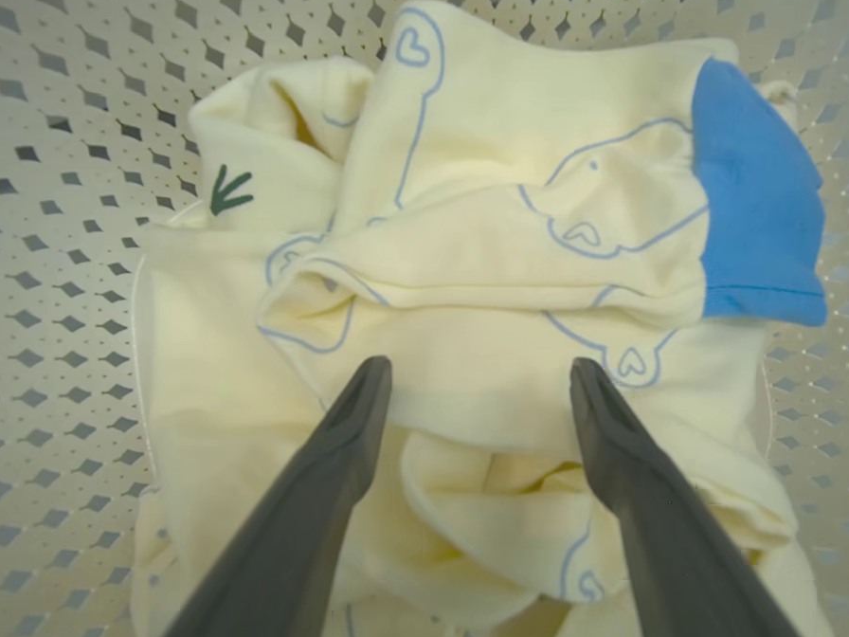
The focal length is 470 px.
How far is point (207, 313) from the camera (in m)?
0.14
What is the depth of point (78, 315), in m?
0.14
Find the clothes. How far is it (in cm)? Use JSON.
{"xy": [484, 259], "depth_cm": 11.2}
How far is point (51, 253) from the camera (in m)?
0.13
